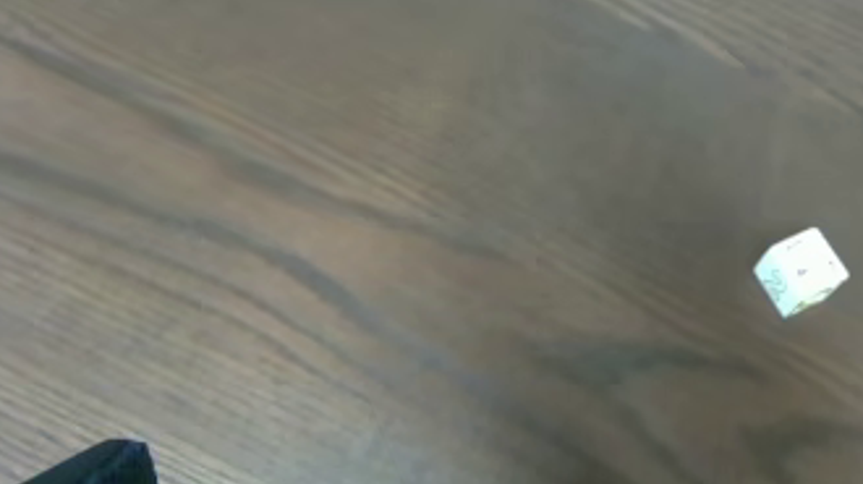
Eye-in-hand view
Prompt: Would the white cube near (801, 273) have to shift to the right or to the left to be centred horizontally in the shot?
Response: Left

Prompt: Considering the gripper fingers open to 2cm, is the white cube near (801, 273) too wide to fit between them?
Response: Yes

